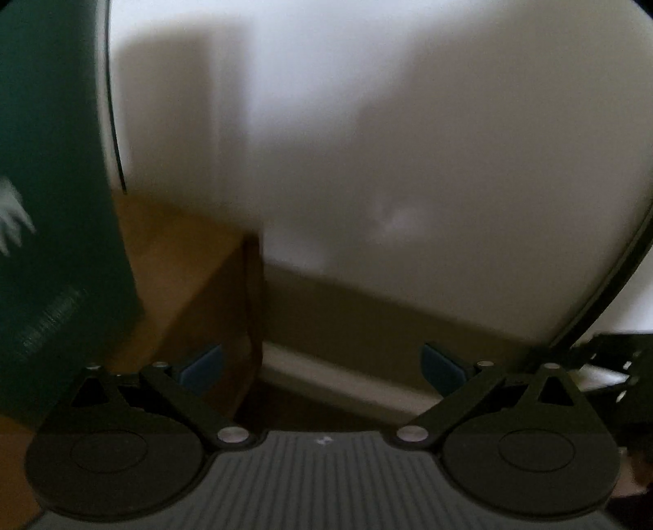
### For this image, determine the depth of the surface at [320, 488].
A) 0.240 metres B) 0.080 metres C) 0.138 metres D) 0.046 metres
D

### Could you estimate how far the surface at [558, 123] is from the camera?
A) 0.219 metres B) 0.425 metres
A

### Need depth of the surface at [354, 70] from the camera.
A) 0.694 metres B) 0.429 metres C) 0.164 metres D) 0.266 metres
D

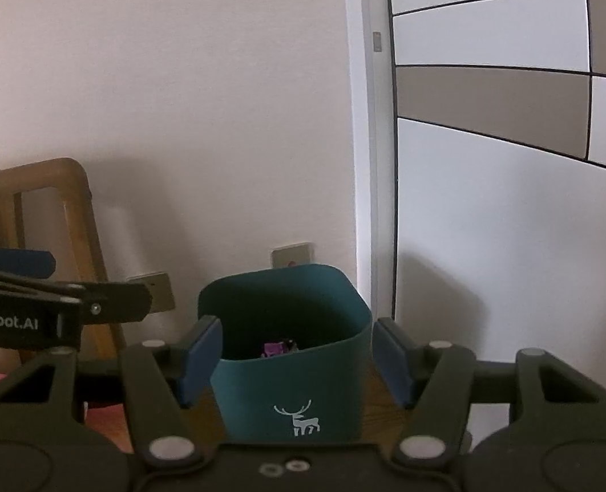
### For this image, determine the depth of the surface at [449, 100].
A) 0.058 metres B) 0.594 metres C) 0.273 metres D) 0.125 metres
B

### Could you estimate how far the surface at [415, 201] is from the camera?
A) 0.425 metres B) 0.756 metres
B

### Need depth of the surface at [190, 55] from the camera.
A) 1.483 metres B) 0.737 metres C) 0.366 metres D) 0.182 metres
B

